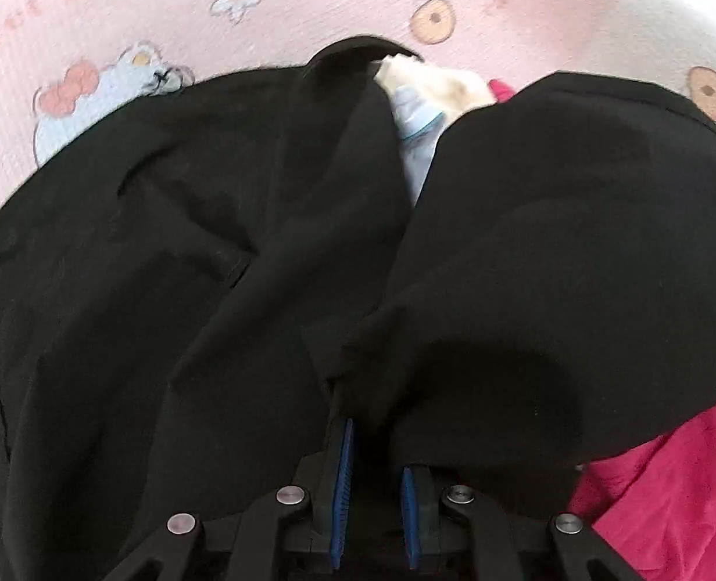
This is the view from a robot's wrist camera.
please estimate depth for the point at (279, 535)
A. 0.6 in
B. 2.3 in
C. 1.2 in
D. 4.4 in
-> B.
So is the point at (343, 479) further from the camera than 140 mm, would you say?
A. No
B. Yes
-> A.
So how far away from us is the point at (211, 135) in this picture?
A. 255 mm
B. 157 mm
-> A.
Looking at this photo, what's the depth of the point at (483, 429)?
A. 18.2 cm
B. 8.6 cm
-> B.
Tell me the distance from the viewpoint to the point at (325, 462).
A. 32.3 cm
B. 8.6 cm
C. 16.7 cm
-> B.
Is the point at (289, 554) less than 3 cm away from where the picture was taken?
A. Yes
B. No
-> B.
